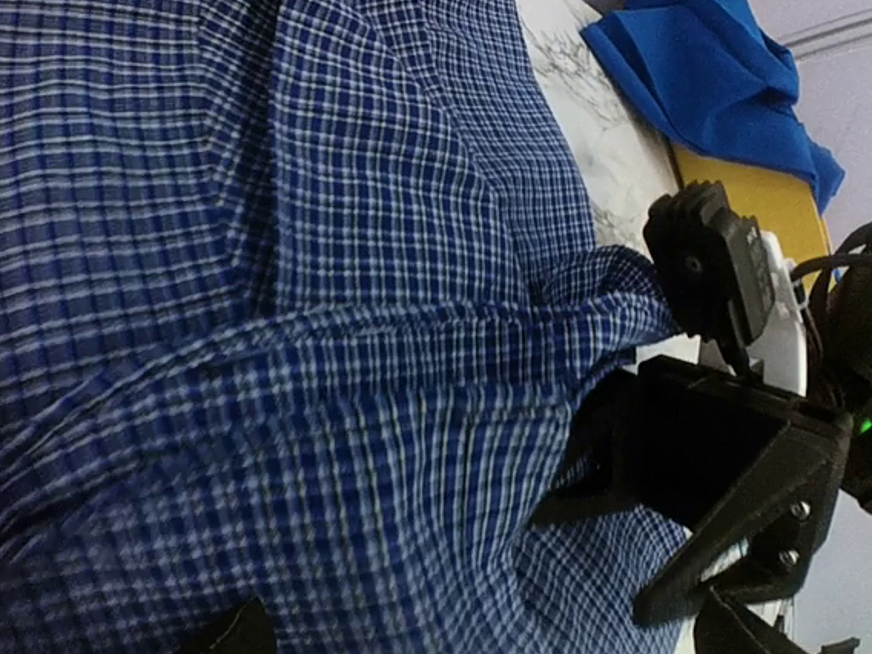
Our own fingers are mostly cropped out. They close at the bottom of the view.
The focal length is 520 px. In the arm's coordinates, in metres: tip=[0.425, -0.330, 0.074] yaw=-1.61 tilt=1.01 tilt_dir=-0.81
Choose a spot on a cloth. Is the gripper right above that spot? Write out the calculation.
Cloth: at (690, 57)
Going straight down, the gripper lands at: (409, 616)
Offset right in the picture ~ 0.251 m
Offset up in the picture ~ 0.347 m
Picture right, in the arm's axes = (cos(yaw), sin(yaw)) = (cos(-1.61), sin(-1.61)) = (-0.039, -0.999)
Picture up, in the arm's axes = (-sin(yaw), cos(yaw)) = (0.999, -0.039)
Move = offset right * picture right + offset up * picture up = 0.251 * (-0.039, -0.999) + 0.347 * (0.999, -0.039) = (0.337, -0.264) m
Goal = tip + move = (0.425, -0.330) + (0.337, -0.264) = (0.762, -0.594) m
Length of the move = sqrt(0.337**2 + (-0.264)**2) = 0.428 m
Lined up (within 0.02 m)? 0.428 >= 0.02, so no
